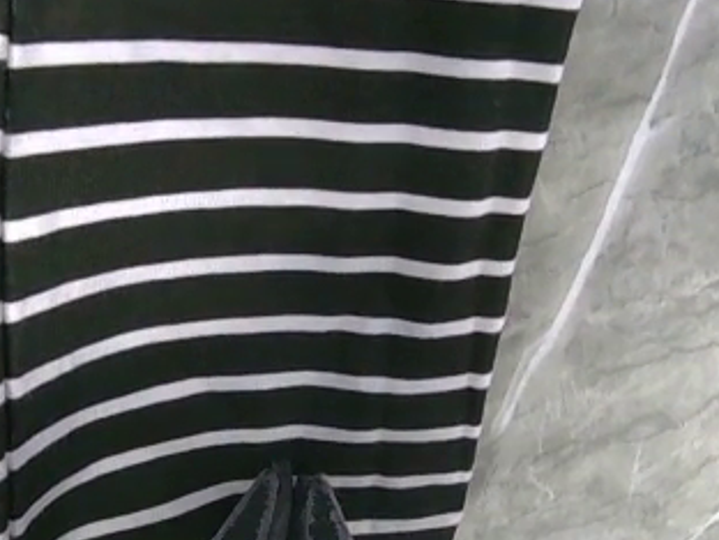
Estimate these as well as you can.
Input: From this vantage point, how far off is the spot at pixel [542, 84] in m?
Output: 0.139 meters.
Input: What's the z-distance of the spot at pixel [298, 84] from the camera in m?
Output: 0.127 meters.
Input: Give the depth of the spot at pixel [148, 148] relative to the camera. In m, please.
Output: 0.123 meters.
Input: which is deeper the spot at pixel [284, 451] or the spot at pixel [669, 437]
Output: The spot at pixel [669, 437].
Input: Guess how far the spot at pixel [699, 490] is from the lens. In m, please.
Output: 0.184 meters.
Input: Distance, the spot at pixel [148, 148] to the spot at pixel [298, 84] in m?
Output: 0.022 meters.
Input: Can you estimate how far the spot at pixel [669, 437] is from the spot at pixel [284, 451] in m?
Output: 0.080 meters.
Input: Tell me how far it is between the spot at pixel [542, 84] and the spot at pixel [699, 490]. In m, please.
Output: 0.096 meters.
